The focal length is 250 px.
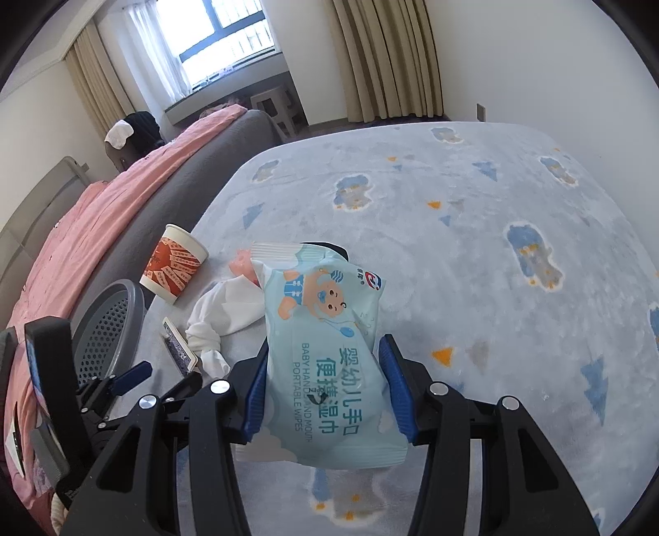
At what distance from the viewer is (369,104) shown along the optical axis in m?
1.476

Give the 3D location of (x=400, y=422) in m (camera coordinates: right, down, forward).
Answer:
(0.025, 0.051, 0.076)

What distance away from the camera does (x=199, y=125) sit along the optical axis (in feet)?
2.633

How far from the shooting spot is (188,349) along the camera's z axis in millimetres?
203

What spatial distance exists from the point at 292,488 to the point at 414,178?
356mm

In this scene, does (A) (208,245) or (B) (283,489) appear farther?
(A) (208,245)

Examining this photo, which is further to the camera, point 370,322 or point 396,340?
point 396,340

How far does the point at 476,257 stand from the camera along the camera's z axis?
205 millimetres

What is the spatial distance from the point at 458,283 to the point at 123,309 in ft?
1.794

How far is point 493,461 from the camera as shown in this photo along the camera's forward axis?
0.157 ft

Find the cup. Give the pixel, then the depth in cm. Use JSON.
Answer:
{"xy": [173, 264], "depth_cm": 25.2}

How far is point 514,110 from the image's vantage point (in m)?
0.564

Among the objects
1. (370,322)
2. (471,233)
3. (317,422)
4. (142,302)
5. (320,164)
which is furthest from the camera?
(320,164)

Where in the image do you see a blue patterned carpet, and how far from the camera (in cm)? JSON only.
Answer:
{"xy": [474, 248], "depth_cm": 21.3}

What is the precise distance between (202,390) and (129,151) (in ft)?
7.408

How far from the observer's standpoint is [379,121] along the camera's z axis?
1.587m

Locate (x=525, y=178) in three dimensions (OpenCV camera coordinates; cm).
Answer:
(27.3, -13.6, 25.5)

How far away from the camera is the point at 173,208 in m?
0.561

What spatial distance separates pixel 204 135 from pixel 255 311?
0.829 meters

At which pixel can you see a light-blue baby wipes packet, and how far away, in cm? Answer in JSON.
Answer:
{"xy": [330, 351], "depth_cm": 9.8}
